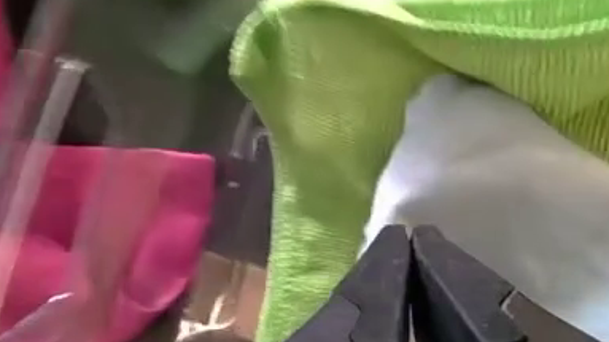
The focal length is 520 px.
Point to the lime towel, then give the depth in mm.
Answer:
(484, 31), 123 mm

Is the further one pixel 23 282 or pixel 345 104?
pixel 23 282

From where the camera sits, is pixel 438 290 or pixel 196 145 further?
pixel 196 145

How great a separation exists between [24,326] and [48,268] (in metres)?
0.031

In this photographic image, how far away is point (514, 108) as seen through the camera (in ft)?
0.425

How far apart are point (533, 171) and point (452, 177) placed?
0.066ft

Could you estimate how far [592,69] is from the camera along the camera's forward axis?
0.118m

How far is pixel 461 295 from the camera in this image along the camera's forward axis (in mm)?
72

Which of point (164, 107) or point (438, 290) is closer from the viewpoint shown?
point (438, 290)

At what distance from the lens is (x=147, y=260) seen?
0.730 ft

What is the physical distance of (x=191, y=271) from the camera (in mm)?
223

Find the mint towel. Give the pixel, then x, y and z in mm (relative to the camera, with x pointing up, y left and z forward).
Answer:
[544, 229], at (-15, -59, 123)

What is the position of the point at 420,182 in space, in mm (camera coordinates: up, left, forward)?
(-3, -31, 134)

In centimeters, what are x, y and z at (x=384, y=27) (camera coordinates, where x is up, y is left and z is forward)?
(3.9, -2.2, 13.8)

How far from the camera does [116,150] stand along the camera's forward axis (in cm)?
23.6

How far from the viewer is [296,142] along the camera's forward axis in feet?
0.596

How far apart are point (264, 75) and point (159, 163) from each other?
0.079m

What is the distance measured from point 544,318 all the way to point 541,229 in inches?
2.59

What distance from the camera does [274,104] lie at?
181 millimetres
